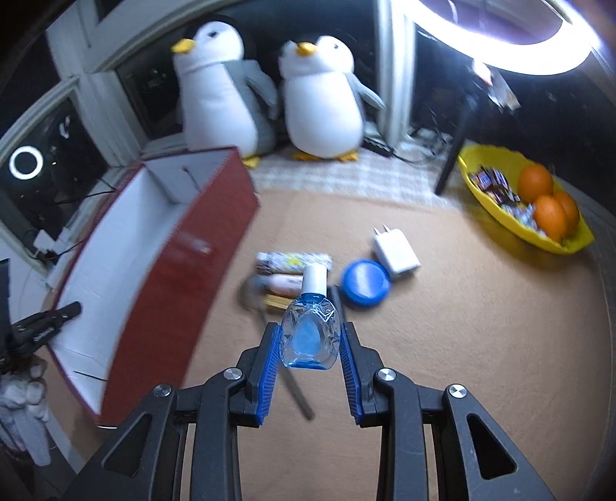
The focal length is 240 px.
Is the statement that the white plug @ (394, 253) outsizes the white cap @ (315, 273) in real life untrue?
no
Would a depth camera at this viewpoint give the white cap @ (315, 273) a lesser depth reading than the blue round lid?
yes
If an opening were sized for the white cap @ (315, 273) but the blue round lid needed to pass through, would it be too narrow or too wide?
too narrow
If a torch held at the camera lights two identical objects, which ends up lit more strongly, the white cap @ (315, 273) or the blue round lid?
the white cap
